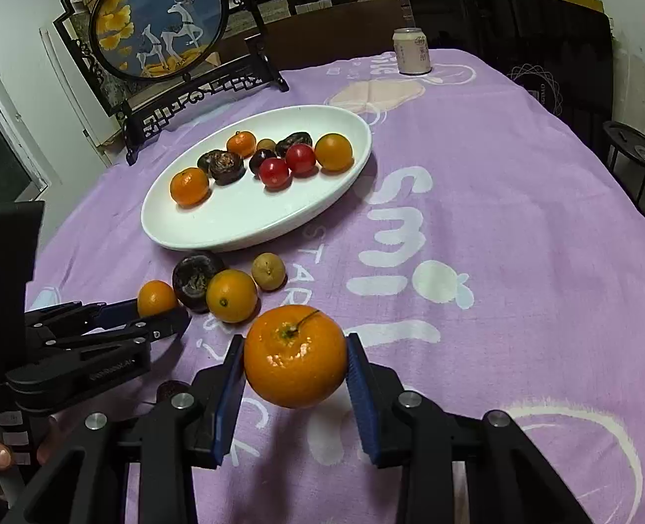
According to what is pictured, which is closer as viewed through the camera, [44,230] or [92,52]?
[92,52]

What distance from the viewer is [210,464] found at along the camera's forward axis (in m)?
0.059

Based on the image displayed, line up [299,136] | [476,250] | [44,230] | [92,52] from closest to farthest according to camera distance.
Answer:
[476,250] < [299,136] < [92,52] < [44,230]

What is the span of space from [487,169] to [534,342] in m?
0.168

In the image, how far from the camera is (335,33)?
98.4 centimetres

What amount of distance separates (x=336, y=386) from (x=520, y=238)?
171mm

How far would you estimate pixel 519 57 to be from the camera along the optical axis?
1.631 m

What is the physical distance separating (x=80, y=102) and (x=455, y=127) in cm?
167.5

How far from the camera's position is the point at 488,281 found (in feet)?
0.571

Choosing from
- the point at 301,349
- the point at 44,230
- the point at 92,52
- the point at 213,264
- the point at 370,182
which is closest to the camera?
the point at 301,349

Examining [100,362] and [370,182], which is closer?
[100,362]

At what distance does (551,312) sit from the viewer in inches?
5.74

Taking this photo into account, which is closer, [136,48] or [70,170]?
[136,48]

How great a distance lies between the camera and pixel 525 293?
0.525 ft

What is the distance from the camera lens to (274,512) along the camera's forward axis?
0.362 ft

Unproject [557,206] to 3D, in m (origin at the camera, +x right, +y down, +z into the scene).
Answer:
(0.195, -0.046, 0.193)

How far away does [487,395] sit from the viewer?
130 millimetres

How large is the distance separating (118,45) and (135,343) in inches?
25.83

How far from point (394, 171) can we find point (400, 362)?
0.182 meters

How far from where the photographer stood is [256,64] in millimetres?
572

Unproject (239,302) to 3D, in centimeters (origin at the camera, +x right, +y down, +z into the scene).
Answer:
(-5.2, 2.6, 18.7)

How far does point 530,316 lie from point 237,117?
0.546 meters

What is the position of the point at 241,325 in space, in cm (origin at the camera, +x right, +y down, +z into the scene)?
(-5.6, 4.4, 20.2)
